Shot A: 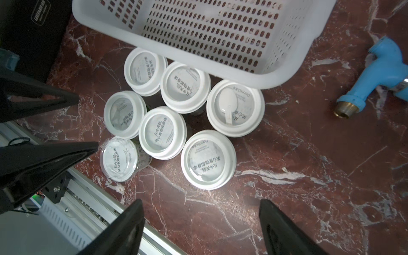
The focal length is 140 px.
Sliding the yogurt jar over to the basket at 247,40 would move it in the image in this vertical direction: up.
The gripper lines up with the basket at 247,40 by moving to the right.
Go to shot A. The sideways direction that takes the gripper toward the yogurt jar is right.
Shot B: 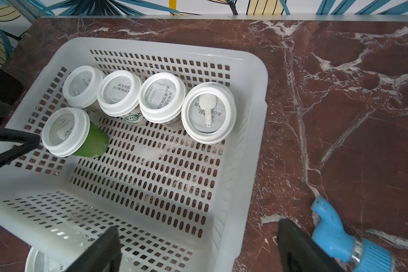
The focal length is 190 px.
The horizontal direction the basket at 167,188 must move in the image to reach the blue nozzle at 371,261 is right.
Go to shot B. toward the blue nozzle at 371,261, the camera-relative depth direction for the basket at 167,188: closer
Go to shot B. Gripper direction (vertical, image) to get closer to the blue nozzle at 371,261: down.
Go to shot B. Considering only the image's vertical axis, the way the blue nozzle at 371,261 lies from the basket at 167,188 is down.
